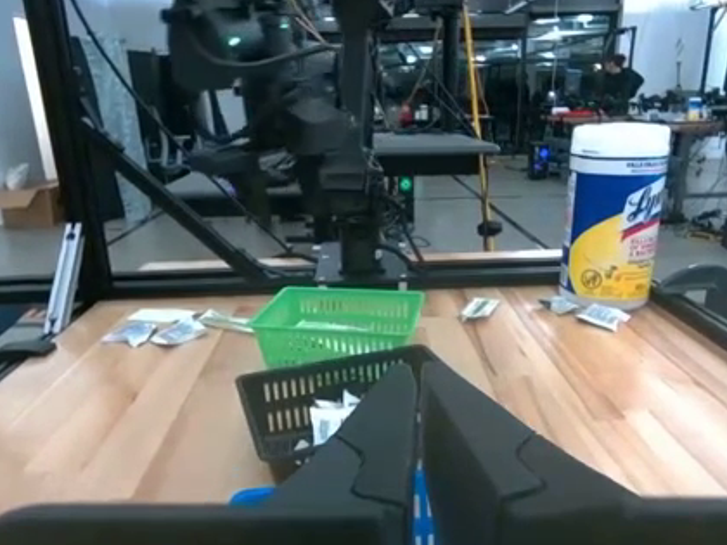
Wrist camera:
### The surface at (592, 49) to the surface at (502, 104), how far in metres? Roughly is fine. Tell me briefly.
Roughly 0.8m in a straight line.

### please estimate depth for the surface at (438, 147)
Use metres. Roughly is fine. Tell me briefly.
The camera is 1.4m from the surface at (438, 147).

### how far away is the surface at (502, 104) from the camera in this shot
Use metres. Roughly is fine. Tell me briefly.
Approximately 4.4m.

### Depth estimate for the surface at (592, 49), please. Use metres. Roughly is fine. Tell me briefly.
Approximately 4.4m.

